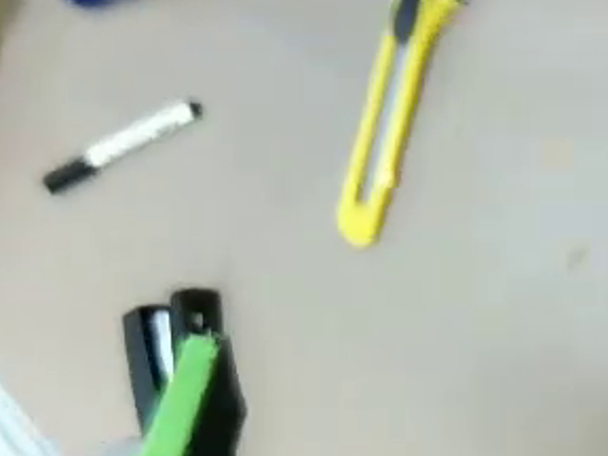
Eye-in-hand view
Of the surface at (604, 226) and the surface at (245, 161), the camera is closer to the surface at (604, 226).
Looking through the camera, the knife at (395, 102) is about 376 millimeters away.
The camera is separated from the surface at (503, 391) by 339 millimeters.
